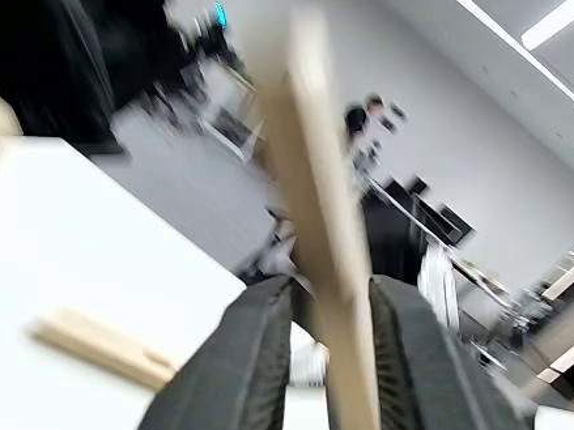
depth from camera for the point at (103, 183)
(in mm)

711 millimetres

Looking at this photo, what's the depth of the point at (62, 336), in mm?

376 millimetres

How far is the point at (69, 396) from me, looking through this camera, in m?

0.348 metres

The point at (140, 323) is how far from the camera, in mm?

472 millimetres

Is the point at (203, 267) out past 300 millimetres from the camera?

Yes

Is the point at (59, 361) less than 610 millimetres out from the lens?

Yes

